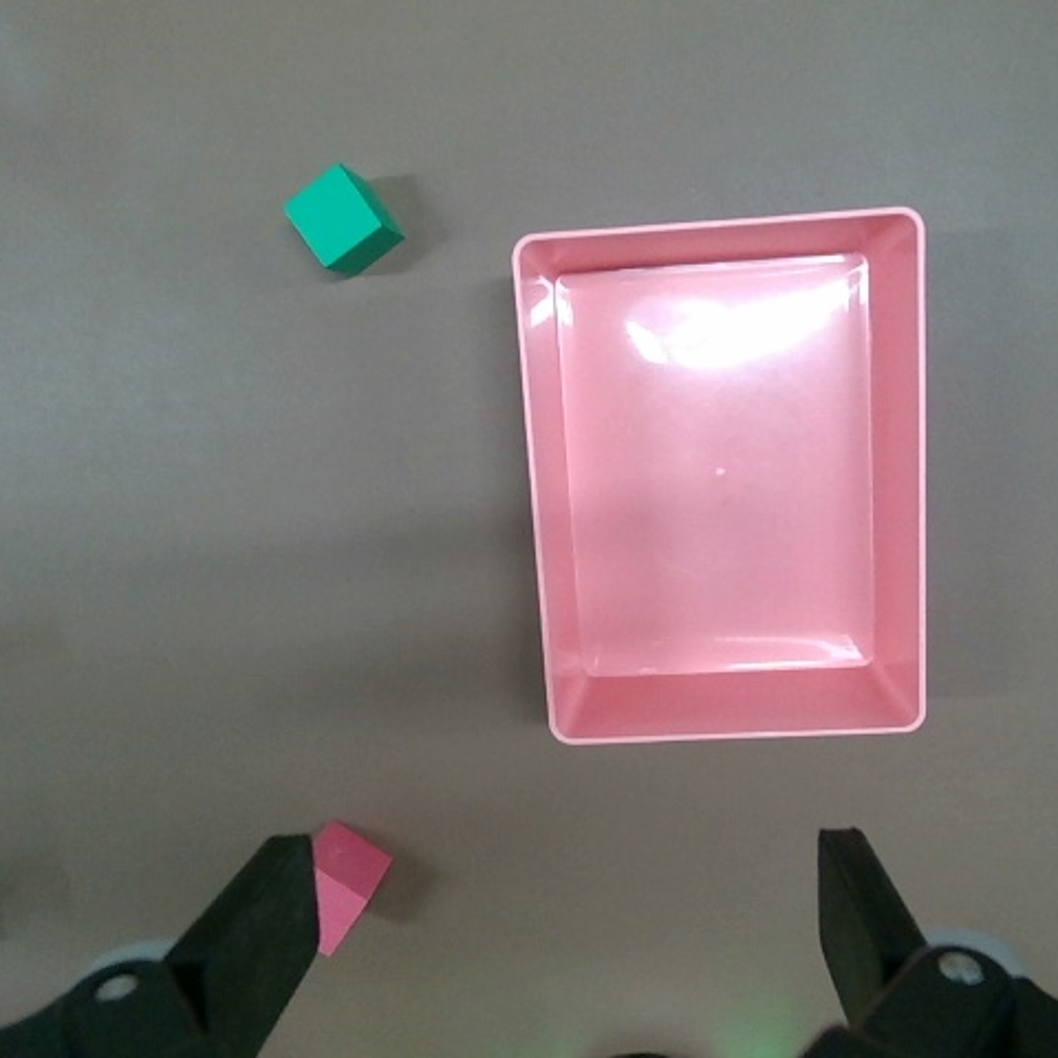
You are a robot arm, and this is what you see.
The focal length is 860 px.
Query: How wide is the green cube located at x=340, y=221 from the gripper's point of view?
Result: Approximately 2.2 in.
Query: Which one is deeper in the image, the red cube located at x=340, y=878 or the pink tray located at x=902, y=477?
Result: It's the red cube.
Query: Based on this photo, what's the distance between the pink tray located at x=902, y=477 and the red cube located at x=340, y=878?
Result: roughly 19.7 in
